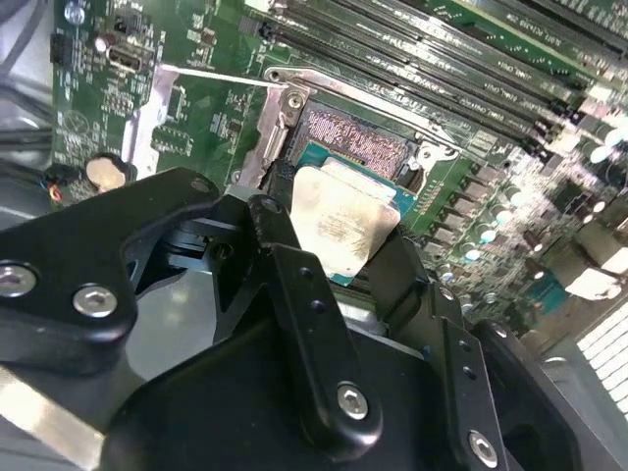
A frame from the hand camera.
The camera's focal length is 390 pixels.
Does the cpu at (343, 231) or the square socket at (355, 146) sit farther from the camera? That would be the square socket.
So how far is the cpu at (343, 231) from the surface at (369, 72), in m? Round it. Approximately 0.08m.
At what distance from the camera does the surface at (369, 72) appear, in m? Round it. I'd say 0.17m.
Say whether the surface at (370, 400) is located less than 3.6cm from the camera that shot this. no
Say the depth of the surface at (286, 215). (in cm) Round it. Looks like 11cm.
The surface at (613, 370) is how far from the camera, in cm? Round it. 20cm.
